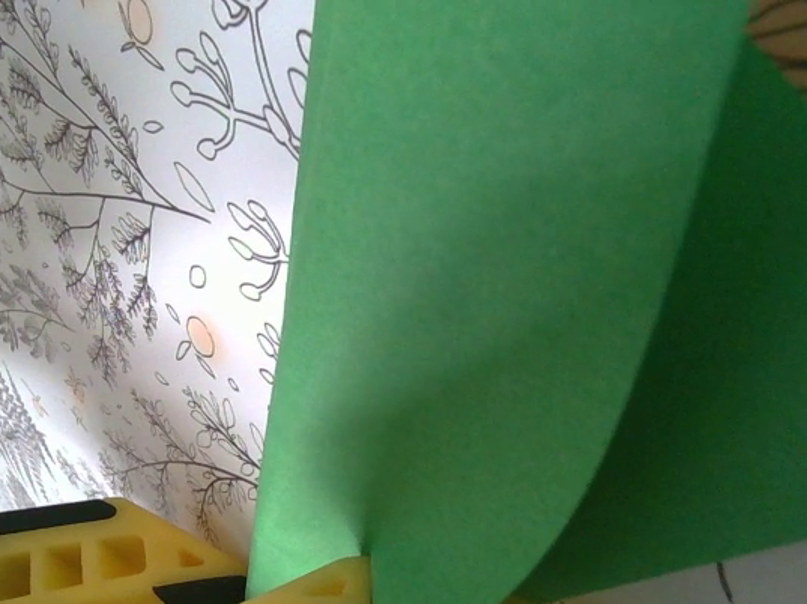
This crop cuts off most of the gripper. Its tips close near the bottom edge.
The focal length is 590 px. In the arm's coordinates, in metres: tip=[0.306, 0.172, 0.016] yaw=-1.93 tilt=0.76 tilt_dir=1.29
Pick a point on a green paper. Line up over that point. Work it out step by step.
Green paper: at (502, 161)
Spot straight below the gripper: (375, 583)
Gap right in the picture ≈ 0.016 m
Gap up in the picture ≈ 0.067 m
Picture right, in the arm's axes = (cos(yaw), sin(yaw)) = (cos(-1.93), sin(-1.93)) = (-0.352, -0.936)
Picture up, in the arm's axes = (-sin(yaw), cos(yaw)) = (0.936, -0.352)
Move = gap right * picture right + gap up * picture up = 0.016 * (-0.352, -0.936) + 0.067 * (0.936, -0.352) = (0.057, -0.039) m
Target = tip + move = (0.306, 0.172) + (0.057, -0.039) = (0.363, 0.133) m
Distance to move = sqrt(0.057^2 + (-0.039)^2) = 0.069 m
Lined up before moving (within 0.02 m)? 0.069 >= 0.02, so no
